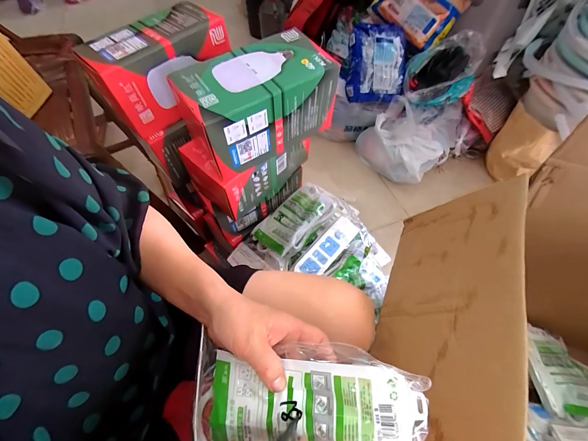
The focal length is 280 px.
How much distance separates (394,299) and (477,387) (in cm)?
18.3

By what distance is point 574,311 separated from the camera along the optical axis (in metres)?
0.633

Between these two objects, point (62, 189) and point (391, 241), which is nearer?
point (62, 189)

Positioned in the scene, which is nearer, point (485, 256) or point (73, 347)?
point (73, 347)

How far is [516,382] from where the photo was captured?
264 mm

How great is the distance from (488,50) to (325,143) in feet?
2.066

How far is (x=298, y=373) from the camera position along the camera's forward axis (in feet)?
0.823

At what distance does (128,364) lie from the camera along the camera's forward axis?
268mm

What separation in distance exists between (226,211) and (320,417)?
0.392 metres

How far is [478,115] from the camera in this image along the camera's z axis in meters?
0.985

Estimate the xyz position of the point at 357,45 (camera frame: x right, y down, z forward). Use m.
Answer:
(0.201, -0.557, 0.893)

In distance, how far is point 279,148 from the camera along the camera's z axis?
465mm

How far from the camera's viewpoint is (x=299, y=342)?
0.910 feet

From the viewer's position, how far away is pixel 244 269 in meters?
0.453

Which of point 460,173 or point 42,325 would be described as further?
point 460,173

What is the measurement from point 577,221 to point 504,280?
0.256 metres

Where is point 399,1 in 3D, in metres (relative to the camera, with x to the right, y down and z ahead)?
(0.339, -0.701, 0.899)

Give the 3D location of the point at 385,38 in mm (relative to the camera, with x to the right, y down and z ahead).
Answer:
(287, -571, 881)

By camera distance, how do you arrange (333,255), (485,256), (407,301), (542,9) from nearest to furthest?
1. (485,256)
2. (407,301)
3. (333,255)
4. (542,9)

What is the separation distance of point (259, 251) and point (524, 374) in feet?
1.524

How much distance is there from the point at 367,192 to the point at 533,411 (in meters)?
0.668

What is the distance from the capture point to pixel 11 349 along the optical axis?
186mm

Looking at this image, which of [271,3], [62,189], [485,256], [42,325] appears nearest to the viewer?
[42,325]
